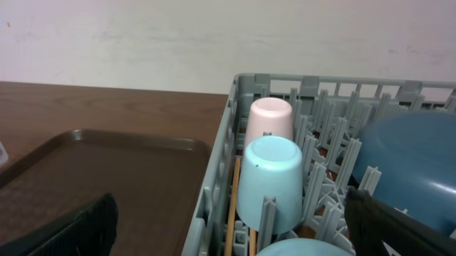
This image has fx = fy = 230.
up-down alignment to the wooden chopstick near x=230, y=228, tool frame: 13 cm down
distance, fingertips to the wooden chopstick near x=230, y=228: 17 cm
